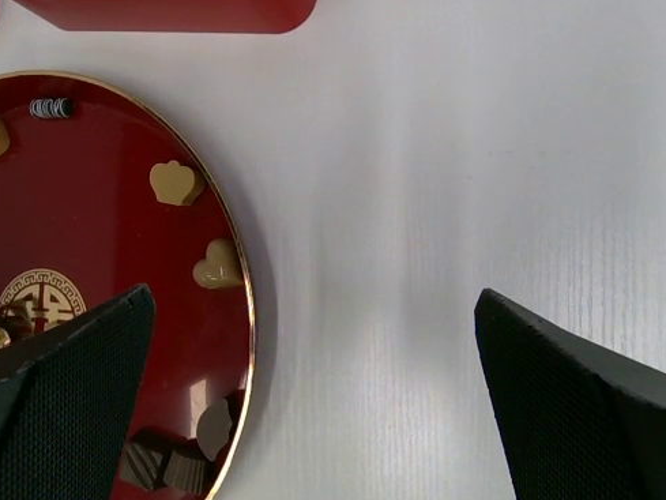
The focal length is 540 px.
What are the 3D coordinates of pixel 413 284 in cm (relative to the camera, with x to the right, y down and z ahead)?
(4.1, 1.7, 27.5)

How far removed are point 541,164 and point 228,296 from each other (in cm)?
17.6

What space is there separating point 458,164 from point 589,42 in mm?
85

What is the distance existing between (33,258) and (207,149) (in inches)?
5.23

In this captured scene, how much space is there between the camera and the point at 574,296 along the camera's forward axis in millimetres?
257

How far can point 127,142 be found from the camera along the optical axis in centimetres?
31.3

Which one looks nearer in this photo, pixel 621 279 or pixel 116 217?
pixel 621 279

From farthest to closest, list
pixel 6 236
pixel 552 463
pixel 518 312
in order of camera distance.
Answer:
pixel 6 236 → pixel 518 312 → pixel 552 463

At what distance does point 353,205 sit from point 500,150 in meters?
0.079

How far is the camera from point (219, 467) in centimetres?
27.1

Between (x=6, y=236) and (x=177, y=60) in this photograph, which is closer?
(x=177, y=60)

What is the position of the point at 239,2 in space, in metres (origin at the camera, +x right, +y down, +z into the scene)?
(-0.047, -0.123, 0.260)

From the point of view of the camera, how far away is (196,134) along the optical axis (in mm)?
306

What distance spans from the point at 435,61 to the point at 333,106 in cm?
5.8

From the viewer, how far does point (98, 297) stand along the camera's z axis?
314 millimetres

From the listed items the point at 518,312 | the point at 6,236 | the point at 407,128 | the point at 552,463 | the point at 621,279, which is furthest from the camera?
the point at 6,236

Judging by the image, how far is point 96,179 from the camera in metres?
0.318

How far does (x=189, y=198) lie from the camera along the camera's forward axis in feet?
0.951

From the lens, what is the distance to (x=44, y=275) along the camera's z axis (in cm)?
32.4

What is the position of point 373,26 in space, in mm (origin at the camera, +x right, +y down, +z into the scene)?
(22, -120, 284)

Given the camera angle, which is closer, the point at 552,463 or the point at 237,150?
the point at 552,463

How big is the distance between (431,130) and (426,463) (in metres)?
0.169

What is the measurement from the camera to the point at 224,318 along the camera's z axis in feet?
0.963
